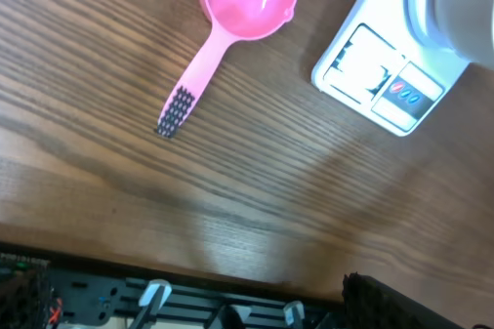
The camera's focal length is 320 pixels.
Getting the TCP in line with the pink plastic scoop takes 3.4 cm right and 7.4 cm up.
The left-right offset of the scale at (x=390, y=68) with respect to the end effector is 17.5 cm right.
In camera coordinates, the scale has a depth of 29.6 cm.
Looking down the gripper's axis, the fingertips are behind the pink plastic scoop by 21.0 cm.
